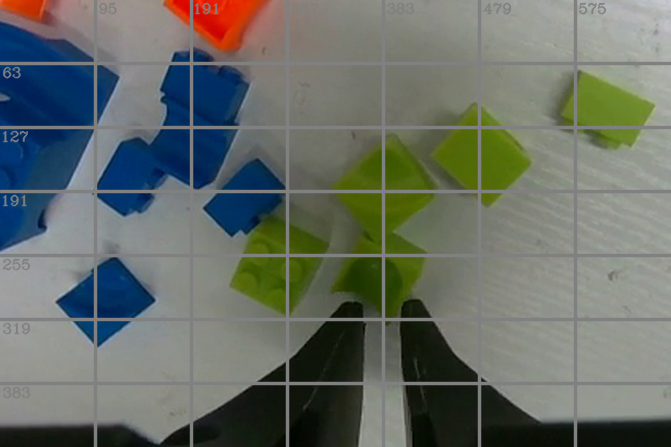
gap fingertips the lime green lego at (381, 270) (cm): 1.3
